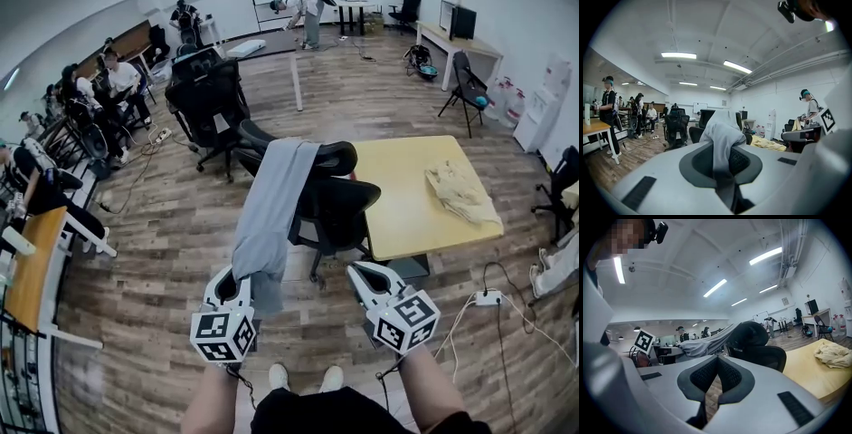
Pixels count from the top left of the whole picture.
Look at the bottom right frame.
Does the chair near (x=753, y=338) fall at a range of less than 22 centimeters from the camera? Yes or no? No
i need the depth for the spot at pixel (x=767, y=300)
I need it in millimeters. 3780 millimeters
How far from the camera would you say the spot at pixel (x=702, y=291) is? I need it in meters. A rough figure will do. 3.41 meters
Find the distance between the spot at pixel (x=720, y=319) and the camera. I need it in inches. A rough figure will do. 210 inches
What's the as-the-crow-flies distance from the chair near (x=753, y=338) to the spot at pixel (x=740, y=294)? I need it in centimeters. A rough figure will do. 478 centimeters
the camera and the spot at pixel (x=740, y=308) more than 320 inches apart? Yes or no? No
